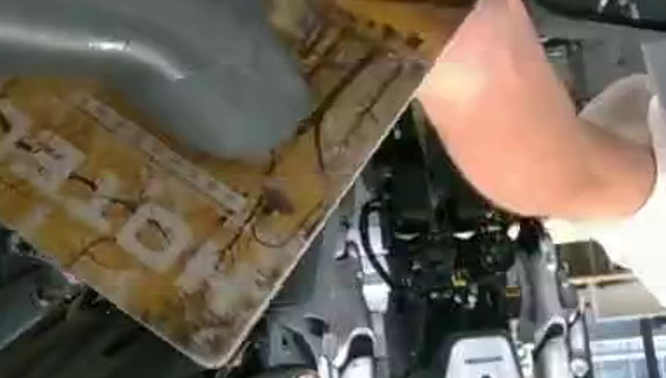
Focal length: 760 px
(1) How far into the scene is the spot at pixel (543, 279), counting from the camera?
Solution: 84.2 in
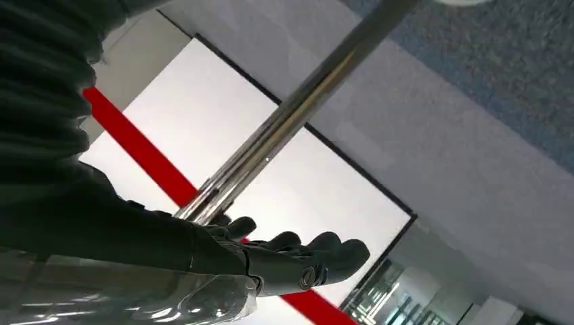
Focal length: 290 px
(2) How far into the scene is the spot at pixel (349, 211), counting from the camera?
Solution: 85.5 in
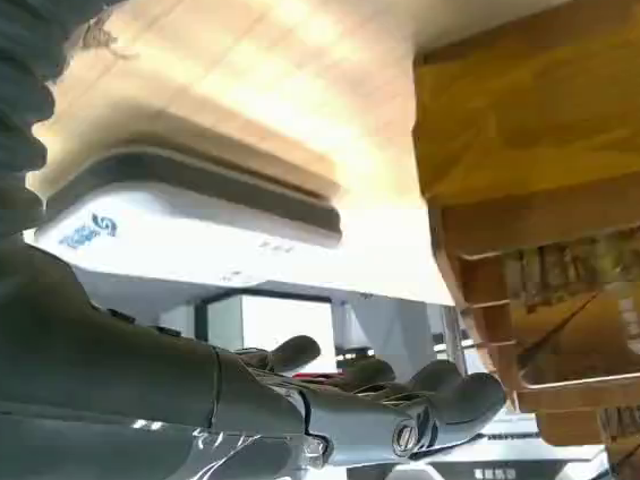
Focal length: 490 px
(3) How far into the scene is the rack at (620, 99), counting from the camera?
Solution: 5.1 in
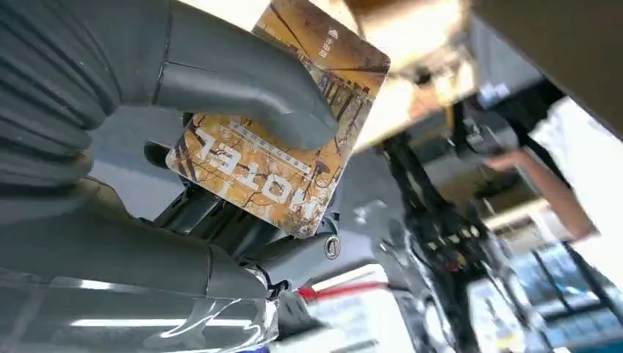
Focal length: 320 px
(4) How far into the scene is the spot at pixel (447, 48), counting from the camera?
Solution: 15.9 in
